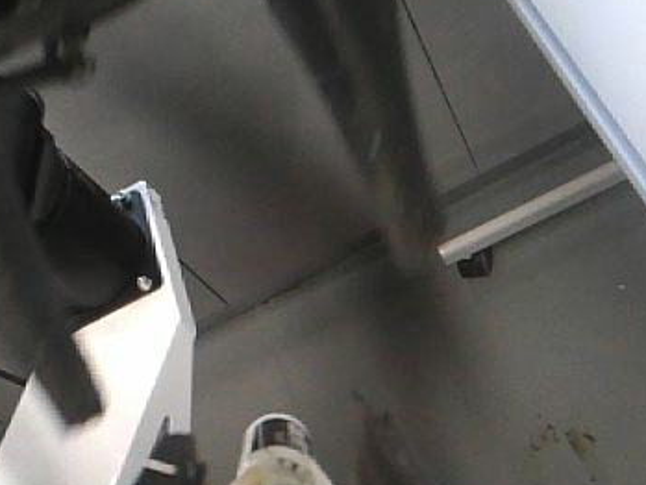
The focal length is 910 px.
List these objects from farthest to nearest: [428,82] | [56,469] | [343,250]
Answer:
1. [343,250]
2. [428,82]
3. [56,469]

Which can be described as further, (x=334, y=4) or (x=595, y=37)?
(x=595, y=37)

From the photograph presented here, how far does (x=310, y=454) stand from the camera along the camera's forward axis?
11.2 centimetres

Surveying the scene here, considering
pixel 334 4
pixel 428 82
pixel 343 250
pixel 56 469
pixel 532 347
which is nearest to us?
pixel 334 4

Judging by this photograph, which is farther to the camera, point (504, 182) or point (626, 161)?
point (504, 182)

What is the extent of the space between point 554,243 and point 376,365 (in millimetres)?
306

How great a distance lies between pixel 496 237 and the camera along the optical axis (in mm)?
1307

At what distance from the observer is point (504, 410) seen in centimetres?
122.8

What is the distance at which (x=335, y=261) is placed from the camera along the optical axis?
54.33 inches

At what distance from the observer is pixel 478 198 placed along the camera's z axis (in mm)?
1316

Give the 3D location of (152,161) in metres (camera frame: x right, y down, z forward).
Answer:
(-0.203, -0.096, 1.074)

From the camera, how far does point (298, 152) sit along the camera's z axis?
1139 mm

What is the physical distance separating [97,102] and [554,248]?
0.681m

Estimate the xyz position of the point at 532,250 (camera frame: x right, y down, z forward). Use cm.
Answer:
(29.7, 1.2, 132.4)

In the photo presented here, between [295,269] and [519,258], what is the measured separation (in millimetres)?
323

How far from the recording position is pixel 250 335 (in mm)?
1436

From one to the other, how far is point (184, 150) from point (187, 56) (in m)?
0.146

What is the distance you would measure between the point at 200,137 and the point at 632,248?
609mm

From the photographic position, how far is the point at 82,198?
51.1 centimetres

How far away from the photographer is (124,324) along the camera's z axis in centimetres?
56.0

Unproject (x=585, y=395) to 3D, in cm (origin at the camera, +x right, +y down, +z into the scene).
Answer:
(33.6, 19.6, 119.6)

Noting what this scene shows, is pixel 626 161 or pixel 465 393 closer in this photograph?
pixel 626 161

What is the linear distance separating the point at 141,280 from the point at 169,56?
45.3cm
